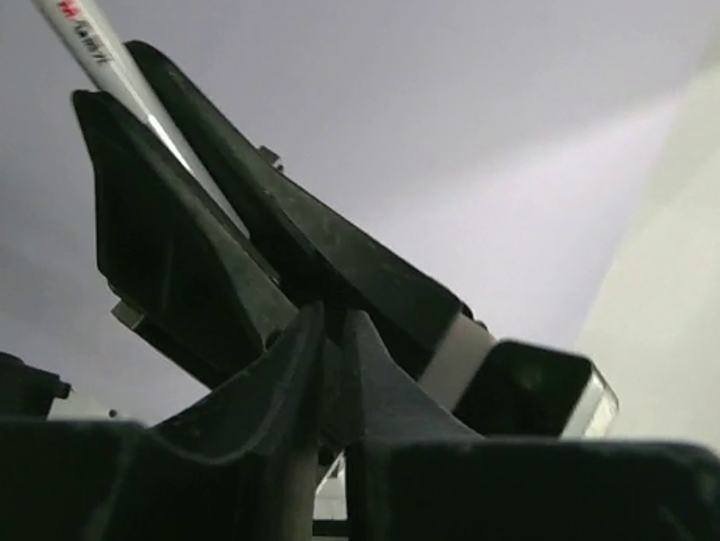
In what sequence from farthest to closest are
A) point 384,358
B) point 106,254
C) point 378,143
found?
point 378,143 > point 106,254 > point 384,358

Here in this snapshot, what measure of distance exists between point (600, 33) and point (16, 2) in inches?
28.07

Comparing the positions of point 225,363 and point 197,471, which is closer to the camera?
point 197,471

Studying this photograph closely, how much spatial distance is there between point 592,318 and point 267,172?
95.4cm

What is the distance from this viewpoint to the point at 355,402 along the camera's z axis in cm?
9.0

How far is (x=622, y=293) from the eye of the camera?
1020 millimetres

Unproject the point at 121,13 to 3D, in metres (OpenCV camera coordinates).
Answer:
(-0.256, -0.275, 0.642)

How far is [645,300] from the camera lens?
1.040 meters

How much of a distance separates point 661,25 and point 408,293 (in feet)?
2.786

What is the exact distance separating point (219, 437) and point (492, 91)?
2.592 ft

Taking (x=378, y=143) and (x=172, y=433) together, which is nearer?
(x=172, y=433)

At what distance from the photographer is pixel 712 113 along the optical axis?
97.4 cm

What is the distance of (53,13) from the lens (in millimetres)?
117

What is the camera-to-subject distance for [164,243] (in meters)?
0.170

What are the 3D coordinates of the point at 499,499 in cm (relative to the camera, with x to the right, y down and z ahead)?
(0.7, 1.2, 3.3)

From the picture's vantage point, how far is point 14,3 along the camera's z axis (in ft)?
1.976

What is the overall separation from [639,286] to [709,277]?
146mm

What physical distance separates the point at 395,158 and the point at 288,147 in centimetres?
14.0

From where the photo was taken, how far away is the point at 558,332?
0.938 metres

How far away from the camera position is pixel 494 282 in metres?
0.878

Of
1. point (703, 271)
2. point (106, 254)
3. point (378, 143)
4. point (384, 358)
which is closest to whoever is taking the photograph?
point (384, 358)

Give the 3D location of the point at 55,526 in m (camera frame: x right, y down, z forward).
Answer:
(-0.016, 0.013, 0.032)
